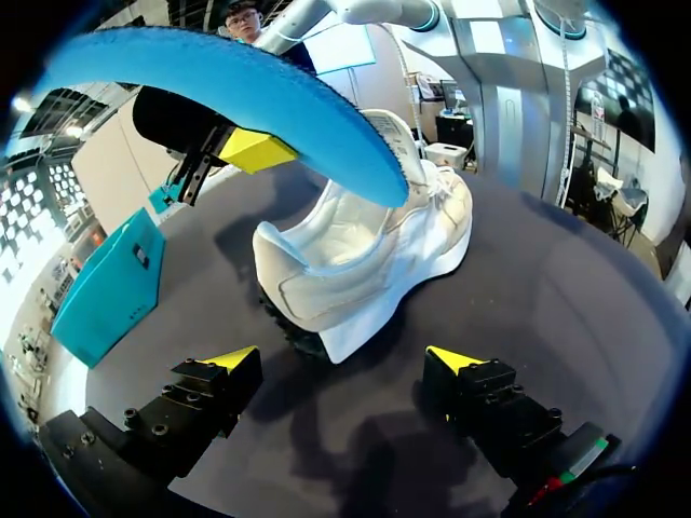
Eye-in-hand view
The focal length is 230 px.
is pixel (438, 270) further away than 32 cm from cam
No

Tell me the distance from the viewpoint to pixel (464, 334). Use centimeters.
17.8 cm or so.

Depth check: which is nearer the camera, pixel (529, 246) or pixel (252, 136)?
Looks like pixel (252, 136).

Pixel (418, 386) and pixel (326, 254): which one is nearer to the camera?
Pixel (418, 386) sits closer.

